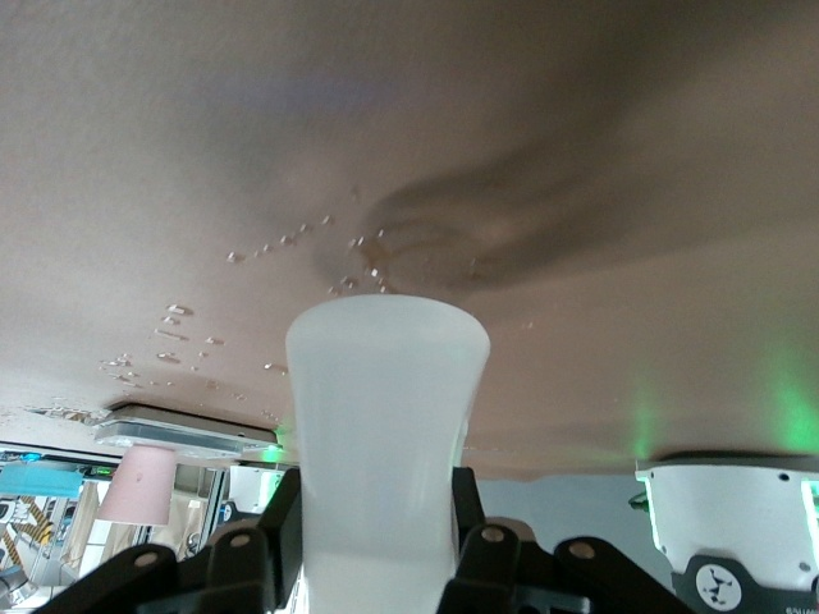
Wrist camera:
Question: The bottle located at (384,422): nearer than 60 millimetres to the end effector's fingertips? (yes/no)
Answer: Yes

